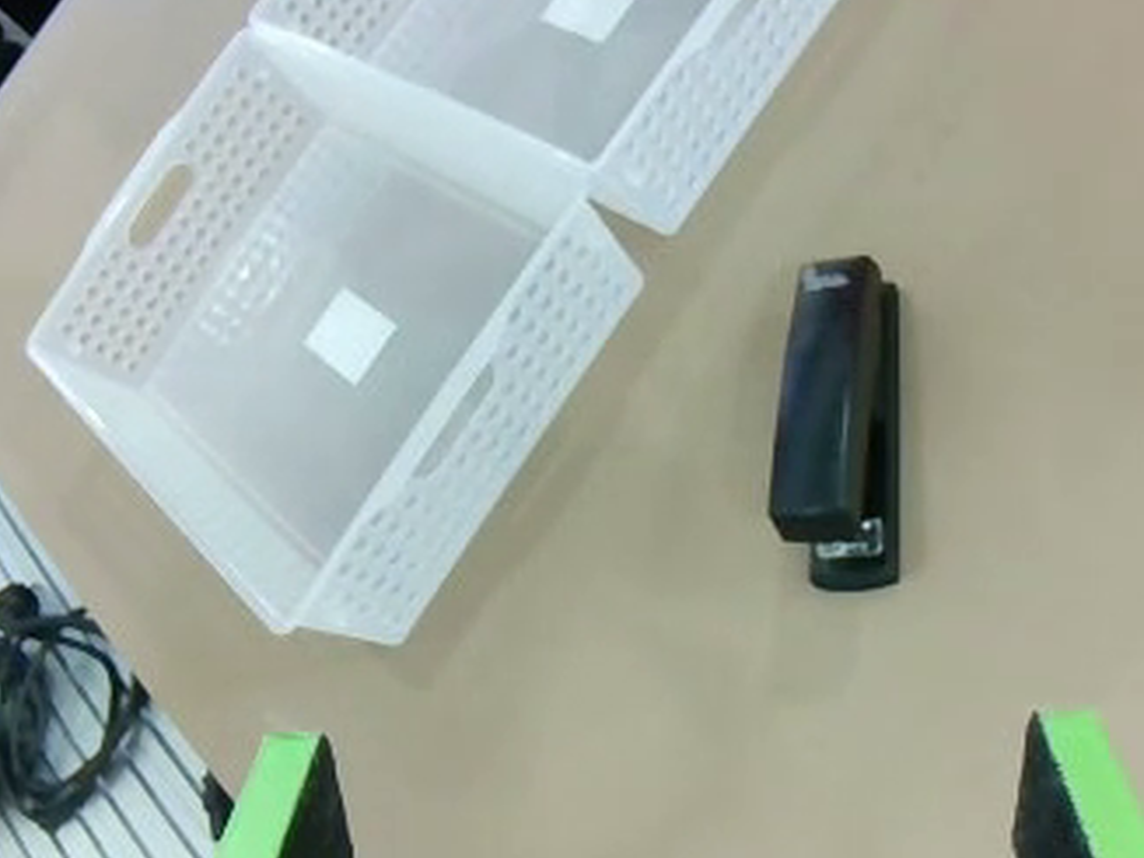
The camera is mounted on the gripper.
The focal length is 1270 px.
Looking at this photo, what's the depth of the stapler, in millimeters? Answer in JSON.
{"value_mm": 421}

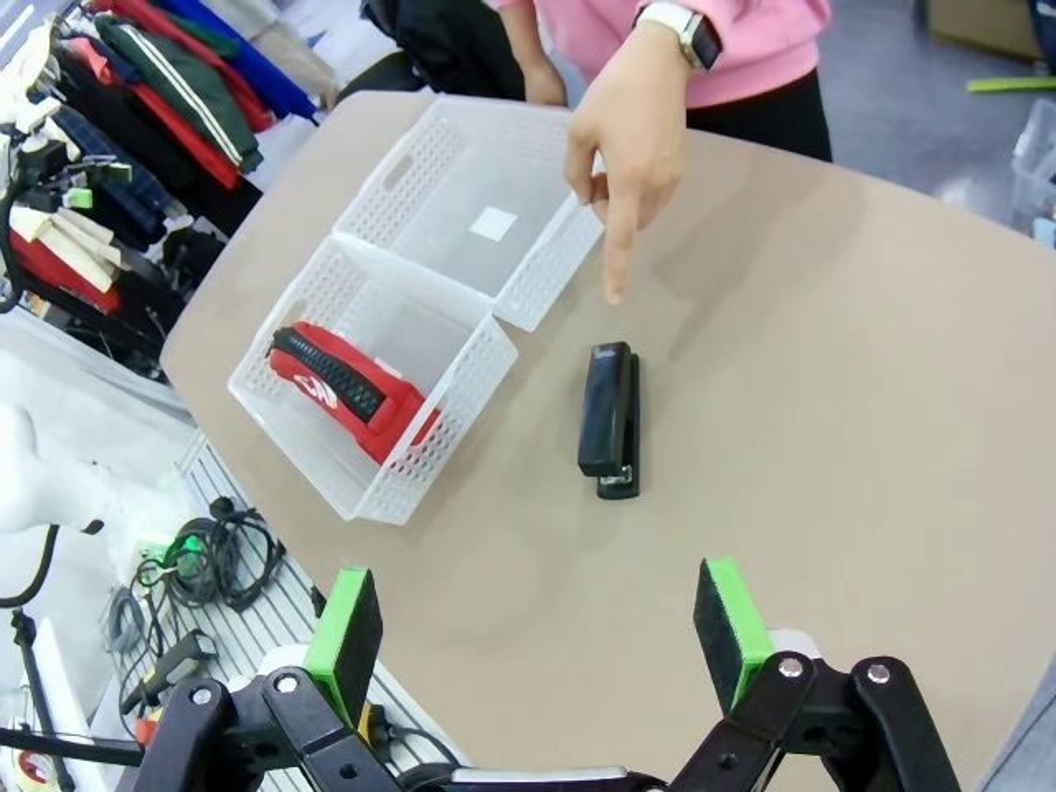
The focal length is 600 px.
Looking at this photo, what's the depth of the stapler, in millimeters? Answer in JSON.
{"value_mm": 426}

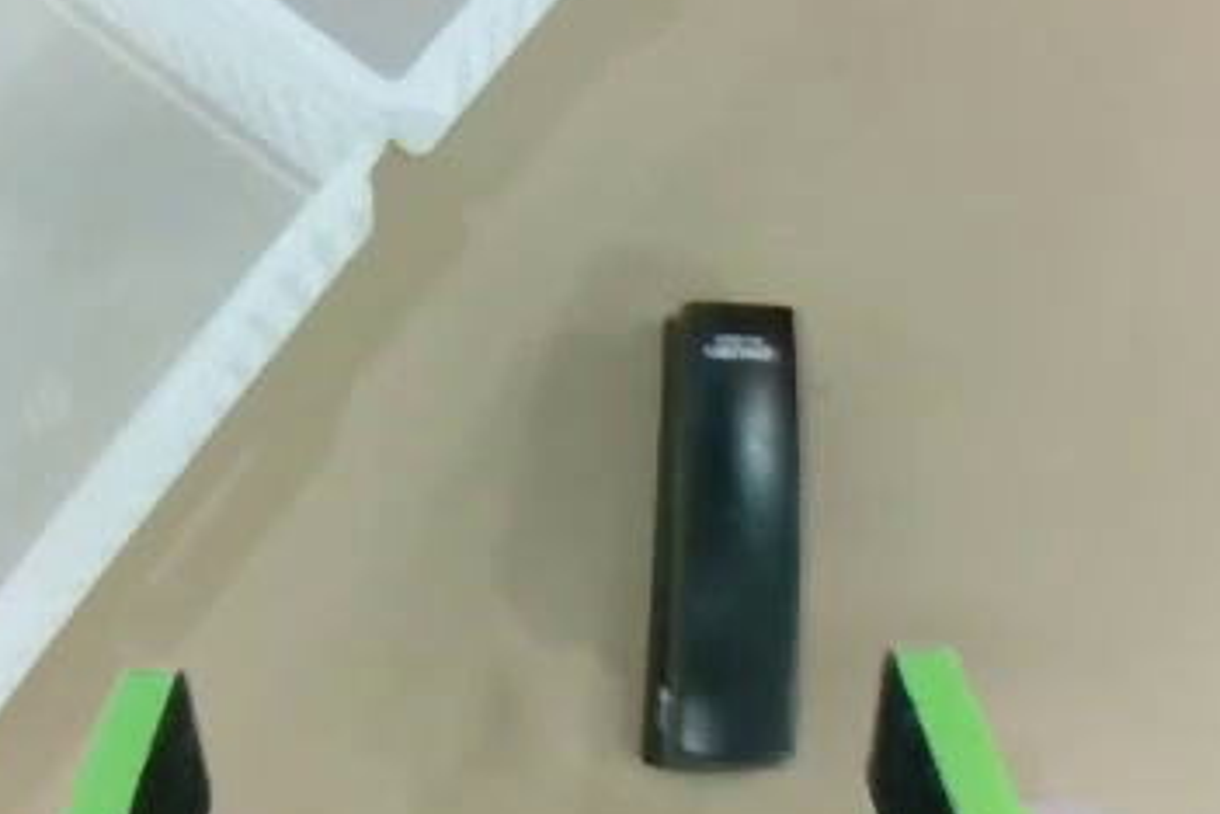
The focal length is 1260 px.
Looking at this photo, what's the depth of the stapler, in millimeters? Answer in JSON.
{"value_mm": 276}

